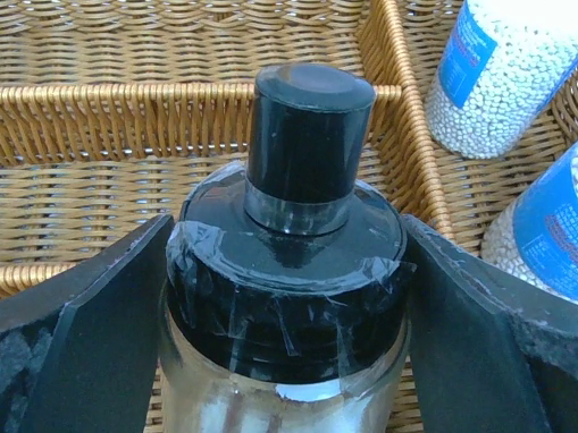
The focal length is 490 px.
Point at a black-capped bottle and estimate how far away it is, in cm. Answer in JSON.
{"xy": [308, 133], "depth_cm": 9.1}
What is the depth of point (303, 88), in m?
0.094
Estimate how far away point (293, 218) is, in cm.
10.0
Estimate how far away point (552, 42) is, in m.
0.204
